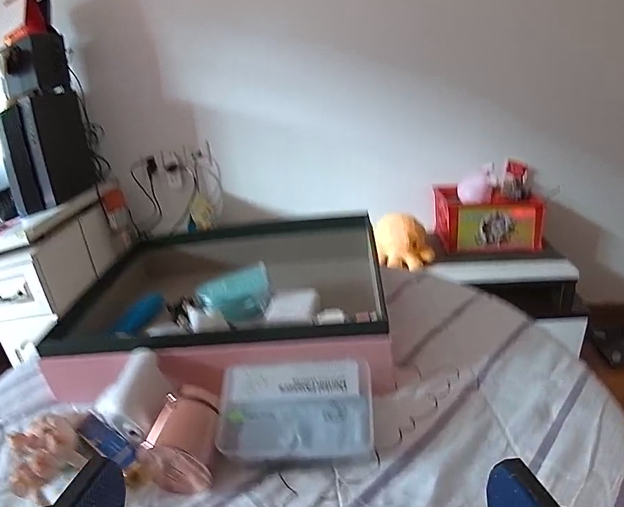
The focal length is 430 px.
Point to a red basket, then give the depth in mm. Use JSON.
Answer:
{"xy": [494, 221], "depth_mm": 1230}

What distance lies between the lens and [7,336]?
1.089 meters

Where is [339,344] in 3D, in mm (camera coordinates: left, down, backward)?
(-18, 58, -272)

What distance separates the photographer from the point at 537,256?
120.6 cm

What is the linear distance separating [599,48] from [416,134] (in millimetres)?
801

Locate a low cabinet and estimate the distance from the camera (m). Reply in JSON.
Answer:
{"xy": [516, 274], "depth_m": 1.119}

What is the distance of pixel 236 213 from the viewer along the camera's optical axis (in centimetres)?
149.3

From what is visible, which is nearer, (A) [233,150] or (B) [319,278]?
(B) [319,278]

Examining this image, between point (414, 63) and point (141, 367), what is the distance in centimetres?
130.8

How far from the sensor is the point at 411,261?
46.98 inches

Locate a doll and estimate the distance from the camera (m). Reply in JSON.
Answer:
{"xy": [41, 457], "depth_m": 0.211}

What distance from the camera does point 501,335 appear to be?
32.5cm

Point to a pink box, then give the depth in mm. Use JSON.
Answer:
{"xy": [240, 355], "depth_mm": 279}

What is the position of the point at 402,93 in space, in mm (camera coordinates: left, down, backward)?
(-288, -527, -1321)

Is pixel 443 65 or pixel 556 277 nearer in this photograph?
pixel 556 277

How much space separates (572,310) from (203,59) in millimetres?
1397

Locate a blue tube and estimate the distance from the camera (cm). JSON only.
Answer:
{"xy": [107, 439], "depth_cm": 24.7}

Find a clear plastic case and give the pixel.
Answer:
(297, 418)

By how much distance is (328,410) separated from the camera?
23.1cm

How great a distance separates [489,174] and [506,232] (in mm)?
187

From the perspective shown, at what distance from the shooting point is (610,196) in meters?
1.359

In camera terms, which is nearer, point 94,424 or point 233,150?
point 94,424

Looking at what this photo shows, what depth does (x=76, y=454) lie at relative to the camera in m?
0.226
